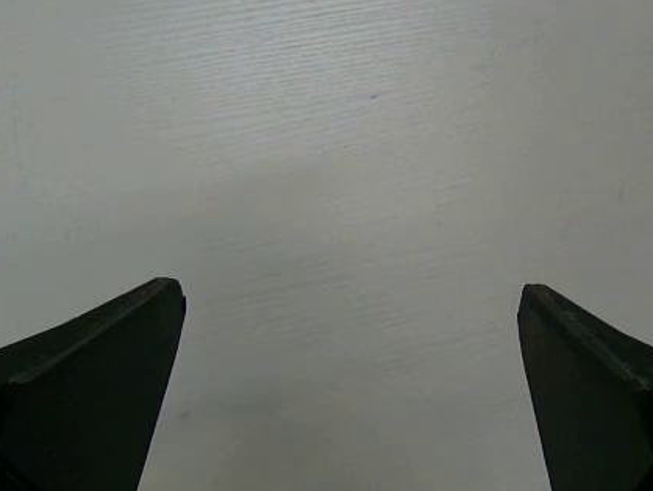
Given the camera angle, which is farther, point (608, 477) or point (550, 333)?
point (550, 333)

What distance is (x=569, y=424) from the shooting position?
0.360 ft

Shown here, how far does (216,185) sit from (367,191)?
89 millimetres

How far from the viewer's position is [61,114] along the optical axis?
0.348 metres

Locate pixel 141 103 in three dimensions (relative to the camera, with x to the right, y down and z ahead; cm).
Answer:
(-10.4, -8.0, 35.2)

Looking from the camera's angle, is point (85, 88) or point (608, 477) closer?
point (608, 477)

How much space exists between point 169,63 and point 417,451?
275 millimetres

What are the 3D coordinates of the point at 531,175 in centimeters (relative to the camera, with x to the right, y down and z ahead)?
(12.9, -4.4, 37.5)

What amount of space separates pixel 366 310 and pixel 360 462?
0.094m

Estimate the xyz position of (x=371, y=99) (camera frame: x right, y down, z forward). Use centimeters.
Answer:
(2.7, -8.7, 36.3)

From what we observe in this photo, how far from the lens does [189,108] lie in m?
0.354

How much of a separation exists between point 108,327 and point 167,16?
279 mm

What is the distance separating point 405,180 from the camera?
36.8 cm

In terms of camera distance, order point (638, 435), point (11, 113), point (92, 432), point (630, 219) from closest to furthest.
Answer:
point (638, 435), point (92, 432), point (11, 113), point (630, 219)

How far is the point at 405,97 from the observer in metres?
0.365

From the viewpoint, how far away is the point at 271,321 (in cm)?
36.7

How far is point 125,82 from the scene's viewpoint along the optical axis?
35.0 cm

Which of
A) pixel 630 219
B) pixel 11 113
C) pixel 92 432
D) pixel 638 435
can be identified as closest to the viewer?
pixel 638 435

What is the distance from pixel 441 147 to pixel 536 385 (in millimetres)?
254

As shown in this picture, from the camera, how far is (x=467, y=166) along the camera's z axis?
1.218 ft

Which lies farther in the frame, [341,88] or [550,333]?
[341,88]

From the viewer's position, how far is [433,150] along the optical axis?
368 millimetres

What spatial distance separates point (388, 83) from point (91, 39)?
0.557ft
